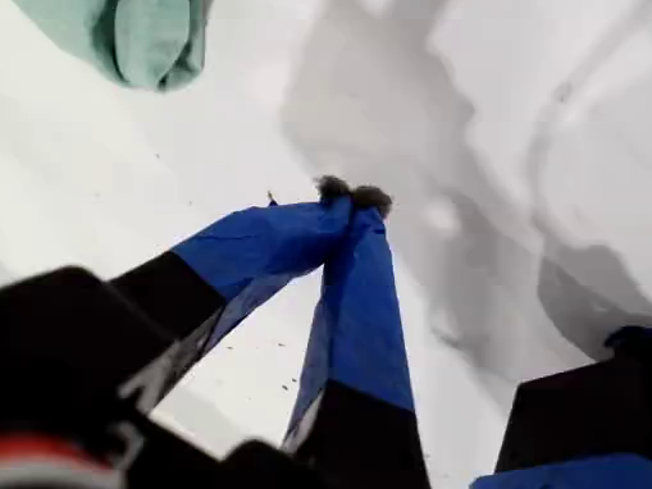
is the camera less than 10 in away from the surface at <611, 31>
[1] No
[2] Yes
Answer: [2] Yes
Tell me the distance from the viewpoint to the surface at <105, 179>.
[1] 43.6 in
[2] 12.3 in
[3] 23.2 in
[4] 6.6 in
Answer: [2] 12.3 in
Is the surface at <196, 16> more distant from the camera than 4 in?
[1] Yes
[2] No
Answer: [1] Yes
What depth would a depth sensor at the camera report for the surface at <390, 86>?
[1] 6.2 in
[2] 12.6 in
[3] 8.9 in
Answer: [3] 8.9 in
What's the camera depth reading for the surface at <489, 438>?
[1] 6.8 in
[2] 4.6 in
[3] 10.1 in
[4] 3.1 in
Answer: [3] 10.1 in
